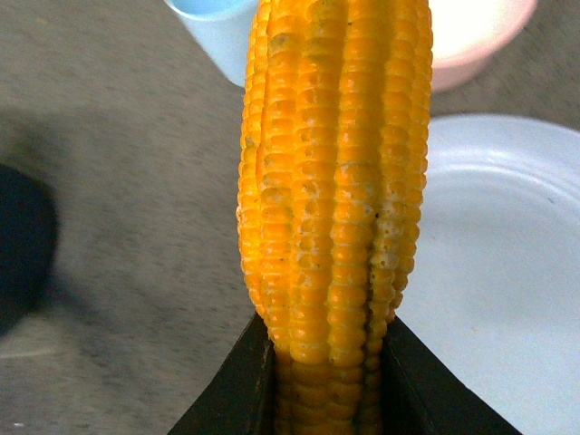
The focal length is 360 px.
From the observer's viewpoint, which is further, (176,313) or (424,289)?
(176,313)

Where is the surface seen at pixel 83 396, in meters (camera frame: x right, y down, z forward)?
(-0.138, 0.117, 0.239)

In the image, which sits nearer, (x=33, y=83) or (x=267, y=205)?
(x=267, y=205)

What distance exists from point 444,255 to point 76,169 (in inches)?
11.28

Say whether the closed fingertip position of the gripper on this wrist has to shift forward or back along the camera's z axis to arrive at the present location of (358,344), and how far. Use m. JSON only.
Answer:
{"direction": "back", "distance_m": 0.027}

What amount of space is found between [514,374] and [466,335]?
29 mm

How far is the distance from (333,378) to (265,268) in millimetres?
26

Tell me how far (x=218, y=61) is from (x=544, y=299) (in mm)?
251

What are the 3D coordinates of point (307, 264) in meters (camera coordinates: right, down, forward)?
(0.004, 0.009, 0.073)

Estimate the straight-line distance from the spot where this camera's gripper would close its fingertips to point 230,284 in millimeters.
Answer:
149

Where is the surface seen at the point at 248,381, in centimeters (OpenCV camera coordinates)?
(-0.8, 2.9, 6.6)

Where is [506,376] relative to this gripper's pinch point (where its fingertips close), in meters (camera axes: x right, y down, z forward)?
(0.106, 0.059, 0.088)

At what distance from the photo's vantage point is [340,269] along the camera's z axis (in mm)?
73

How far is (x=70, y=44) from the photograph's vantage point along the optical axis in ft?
1.122

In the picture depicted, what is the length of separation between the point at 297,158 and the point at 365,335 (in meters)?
0.040

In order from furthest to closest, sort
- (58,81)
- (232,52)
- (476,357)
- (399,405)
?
(58,81)
(232,52)
(476,357)
(399,405)

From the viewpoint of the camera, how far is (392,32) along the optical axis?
77 millimetres

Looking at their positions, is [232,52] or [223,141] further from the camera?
[223,141]

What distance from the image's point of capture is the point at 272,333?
0.078m

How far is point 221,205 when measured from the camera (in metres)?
0.259

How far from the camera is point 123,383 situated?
23.6 cm

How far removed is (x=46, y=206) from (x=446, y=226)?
29.5 cm

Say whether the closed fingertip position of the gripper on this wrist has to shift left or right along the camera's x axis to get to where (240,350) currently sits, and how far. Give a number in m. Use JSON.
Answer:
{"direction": "left", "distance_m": 0.018}

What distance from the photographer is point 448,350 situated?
0.646 feet

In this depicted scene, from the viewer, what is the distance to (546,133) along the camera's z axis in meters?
0.201

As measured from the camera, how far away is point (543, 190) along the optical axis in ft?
0.684

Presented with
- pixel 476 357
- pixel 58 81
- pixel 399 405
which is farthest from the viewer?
pixel 58 81
